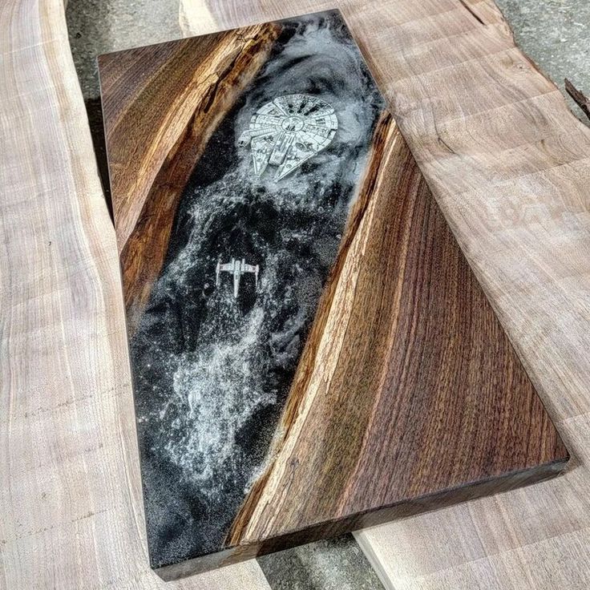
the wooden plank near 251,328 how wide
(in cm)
28.9
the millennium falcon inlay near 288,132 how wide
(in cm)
9.1
